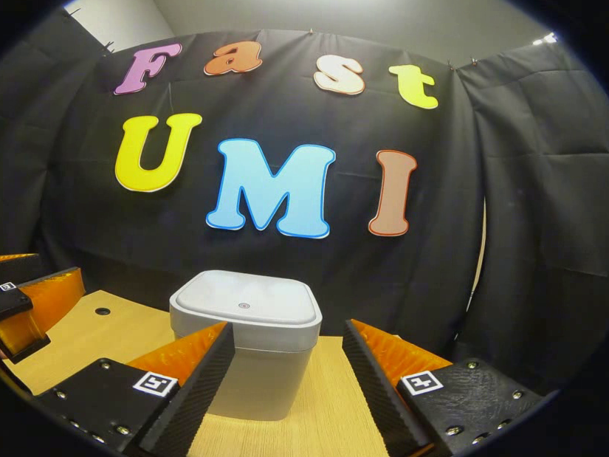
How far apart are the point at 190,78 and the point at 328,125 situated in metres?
0.548

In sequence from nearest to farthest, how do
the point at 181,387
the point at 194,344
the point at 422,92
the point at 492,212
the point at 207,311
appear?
the point at 181,387
the point at 194,344
the point at 207,311
the point at 492,212
the point at 422,92

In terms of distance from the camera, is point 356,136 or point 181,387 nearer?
point 181,387

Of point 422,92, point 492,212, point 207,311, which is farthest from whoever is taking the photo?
point 422,92

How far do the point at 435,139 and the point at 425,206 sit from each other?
277 mm

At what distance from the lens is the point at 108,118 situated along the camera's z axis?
0.562 metres

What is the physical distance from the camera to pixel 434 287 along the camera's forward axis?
2.297 feet

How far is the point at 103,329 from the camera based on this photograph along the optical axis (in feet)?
1.394

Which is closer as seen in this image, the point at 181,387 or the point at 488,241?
the point at 181,387

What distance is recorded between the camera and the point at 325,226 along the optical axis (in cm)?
65.3

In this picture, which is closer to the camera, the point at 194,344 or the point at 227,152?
the point at 194,344

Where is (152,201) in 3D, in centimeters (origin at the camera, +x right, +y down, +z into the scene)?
(-46.7, -9.5, 61.3)

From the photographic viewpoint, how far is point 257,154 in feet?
2.051

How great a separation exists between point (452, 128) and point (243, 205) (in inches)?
31.40

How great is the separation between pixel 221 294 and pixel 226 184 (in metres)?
0.404

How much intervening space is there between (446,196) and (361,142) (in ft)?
1.160

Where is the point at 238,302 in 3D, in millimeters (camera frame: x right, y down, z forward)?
(-89, 115, 299)

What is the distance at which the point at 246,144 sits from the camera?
24.51 inches

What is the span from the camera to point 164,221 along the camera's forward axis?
621mm

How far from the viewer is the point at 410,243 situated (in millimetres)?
723

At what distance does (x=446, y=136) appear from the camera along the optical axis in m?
0.676

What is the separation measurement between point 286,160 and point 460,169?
0.594 meters

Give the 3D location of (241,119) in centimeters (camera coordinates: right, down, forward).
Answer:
(-18.9, -37.6, 62.9)
